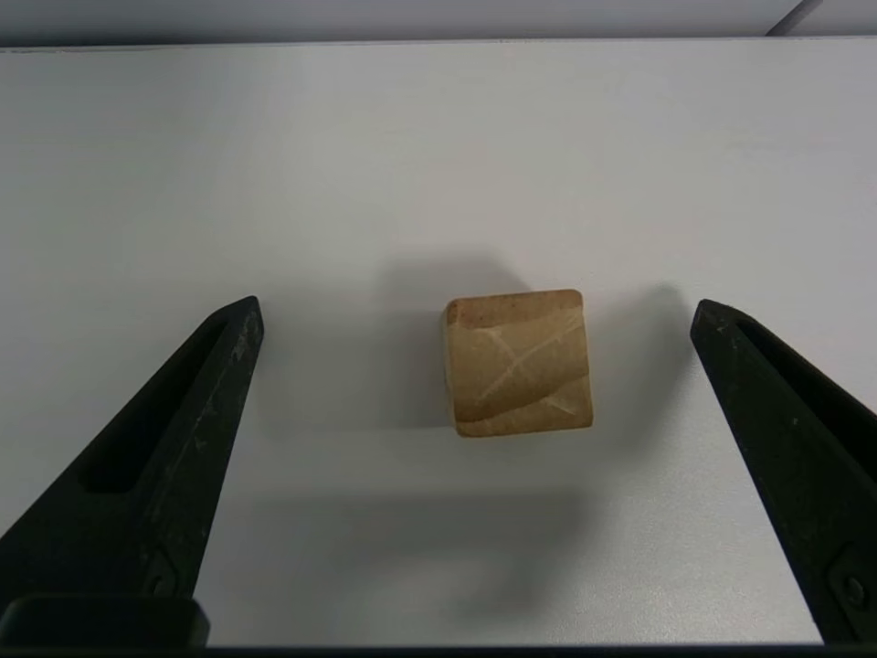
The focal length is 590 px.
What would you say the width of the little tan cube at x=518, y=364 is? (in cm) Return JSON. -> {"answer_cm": 2.7}
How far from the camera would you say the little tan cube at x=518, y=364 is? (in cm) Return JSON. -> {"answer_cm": 11.1}
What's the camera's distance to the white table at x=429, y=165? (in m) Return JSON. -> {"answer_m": 0.141}
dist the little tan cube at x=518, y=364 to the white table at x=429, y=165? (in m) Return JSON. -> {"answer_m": 0.058}
